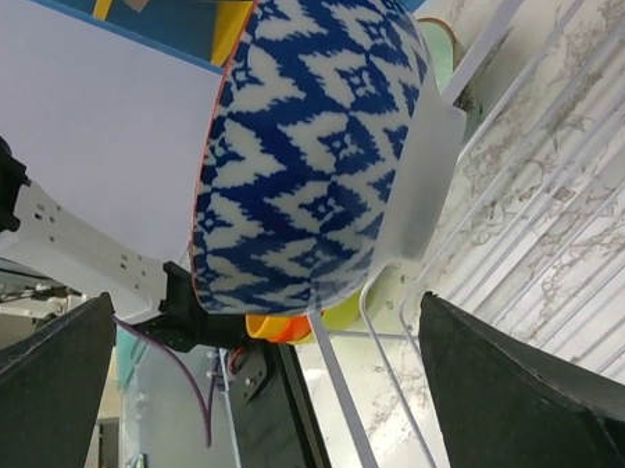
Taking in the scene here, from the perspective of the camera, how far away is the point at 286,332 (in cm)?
46.0

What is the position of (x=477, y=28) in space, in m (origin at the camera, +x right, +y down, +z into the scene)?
(0.136, -0.170, 0.458)

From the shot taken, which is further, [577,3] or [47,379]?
[577,3]

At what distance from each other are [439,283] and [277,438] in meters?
0.26

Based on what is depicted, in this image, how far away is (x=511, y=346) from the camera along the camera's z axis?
107 millimetres

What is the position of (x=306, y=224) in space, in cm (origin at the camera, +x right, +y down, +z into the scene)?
(-0.2, -0.2, 12.8)

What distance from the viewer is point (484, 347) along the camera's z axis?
0.11 meters

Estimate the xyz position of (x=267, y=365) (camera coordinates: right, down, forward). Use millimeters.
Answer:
(-51, 148, 606)

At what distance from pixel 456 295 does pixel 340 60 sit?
0.31 meters

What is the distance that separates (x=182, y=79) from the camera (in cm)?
78.7

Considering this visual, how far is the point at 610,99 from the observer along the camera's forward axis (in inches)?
13.36

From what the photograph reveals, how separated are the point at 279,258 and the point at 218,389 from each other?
2.055 feet

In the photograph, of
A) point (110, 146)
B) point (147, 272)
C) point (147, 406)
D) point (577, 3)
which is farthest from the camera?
point (147, 406)

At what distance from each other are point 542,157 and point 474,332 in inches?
11.45

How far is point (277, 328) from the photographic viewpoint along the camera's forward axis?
0.45 meters

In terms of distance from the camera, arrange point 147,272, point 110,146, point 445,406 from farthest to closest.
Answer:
point 110,146 → point 147,272 → point 445,406

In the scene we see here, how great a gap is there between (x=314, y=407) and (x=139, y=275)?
0.724ft

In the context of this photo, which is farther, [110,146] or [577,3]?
[110,146]

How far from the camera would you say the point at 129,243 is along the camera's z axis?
37.29 inches

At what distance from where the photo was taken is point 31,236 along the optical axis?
44.3 centimetres

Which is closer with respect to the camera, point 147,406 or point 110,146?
point 110,146

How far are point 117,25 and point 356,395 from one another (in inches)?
17.68

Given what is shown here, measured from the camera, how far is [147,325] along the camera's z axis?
1.917 feet
